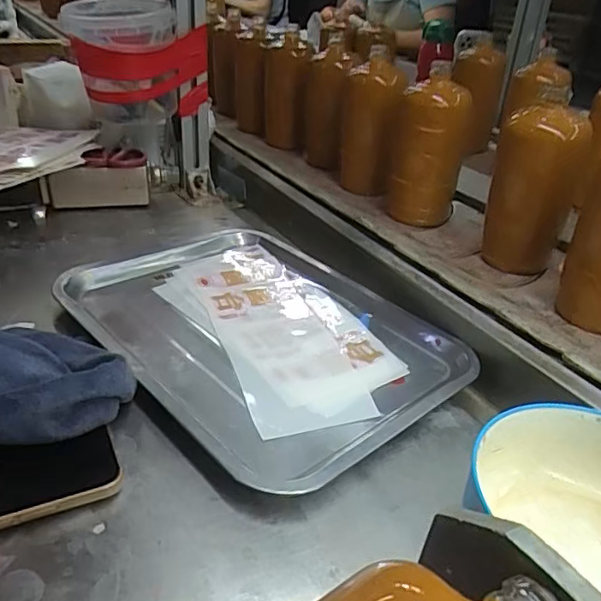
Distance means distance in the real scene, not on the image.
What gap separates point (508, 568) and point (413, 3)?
2.671m

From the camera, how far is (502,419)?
37.2 cm

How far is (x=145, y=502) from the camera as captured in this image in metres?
0.355

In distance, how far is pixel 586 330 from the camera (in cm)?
52.8

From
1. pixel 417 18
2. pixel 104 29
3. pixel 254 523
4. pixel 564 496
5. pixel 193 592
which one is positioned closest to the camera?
pixel 193 592

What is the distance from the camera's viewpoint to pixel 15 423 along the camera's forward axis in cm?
34.8

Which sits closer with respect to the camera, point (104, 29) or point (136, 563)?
point (136, 563)

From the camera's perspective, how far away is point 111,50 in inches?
26.36

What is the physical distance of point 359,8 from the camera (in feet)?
7.812

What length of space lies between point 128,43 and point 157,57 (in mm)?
36

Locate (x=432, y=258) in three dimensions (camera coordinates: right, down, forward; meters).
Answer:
(0.152, -0.048, 0.637)

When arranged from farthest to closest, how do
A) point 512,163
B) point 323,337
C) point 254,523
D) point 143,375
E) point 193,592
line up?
point 512,163 > point 323,337 > point 143,375 > point 254,523 > point 193,592

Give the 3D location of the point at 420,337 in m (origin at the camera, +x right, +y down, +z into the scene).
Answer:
(0.116, 0.036, 0.532)

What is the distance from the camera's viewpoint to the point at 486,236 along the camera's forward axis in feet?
2.109

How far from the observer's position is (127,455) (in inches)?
15.07

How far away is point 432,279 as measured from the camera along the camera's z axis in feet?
1.873

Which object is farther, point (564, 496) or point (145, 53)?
point (145, 53)

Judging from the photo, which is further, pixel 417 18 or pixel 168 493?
pixel 417 18

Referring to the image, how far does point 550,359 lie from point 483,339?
0.196 feet

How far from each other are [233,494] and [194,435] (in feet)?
0.184

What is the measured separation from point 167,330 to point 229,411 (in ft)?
0.406

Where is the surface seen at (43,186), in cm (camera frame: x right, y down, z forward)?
(-32.8, -14.6, 70.7)

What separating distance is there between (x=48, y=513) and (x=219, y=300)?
0.921 ft
